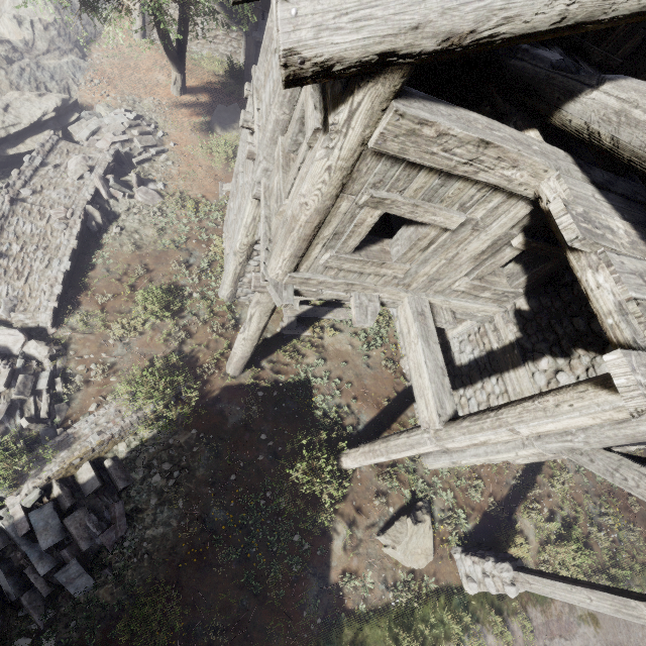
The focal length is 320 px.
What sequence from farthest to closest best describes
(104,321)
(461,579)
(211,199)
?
(211,199) → (104,321) → (461,579)

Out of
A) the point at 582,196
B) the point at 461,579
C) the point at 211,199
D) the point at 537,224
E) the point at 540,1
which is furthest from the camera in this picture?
the point at 211,199

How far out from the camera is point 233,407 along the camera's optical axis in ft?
25.8

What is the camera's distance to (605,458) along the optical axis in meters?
4.82

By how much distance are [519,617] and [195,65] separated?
2407cm

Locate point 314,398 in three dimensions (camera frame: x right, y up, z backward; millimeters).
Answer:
(-222, -1950, -8375)

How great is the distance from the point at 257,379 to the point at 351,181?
20.0 feet

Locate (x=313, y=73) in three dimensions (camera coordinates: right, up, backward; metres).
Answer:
(-0.07, 1.85, -2.39)

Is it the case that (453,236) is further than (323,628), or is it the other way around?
(323,628)

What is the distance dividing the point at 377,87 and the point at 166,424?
723 cm

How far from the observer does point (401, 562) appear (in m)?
7.03

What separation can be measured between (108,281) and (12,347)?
267 cm

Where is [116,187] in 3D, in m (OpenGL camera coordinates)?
(-6.75, 4.44, -10.55)

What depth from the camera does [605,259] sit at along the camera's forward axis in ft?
9.79

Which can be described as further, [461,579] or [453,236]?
[461,579]

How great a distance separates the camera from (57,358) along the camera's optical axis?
7.78 m

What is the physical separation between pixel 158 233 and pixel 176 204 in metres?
1.52

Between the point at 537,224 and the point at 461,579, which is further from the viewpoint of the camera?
the point at 461,579

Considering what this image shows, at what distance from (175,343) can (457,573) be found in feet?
28.3

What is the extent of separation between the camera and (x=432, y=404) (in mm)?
4906

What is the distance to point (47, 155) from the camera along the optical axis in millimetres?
10250

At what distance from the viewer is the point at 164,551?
21.1ft

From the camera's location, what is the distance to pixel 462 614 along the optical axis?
671 cm
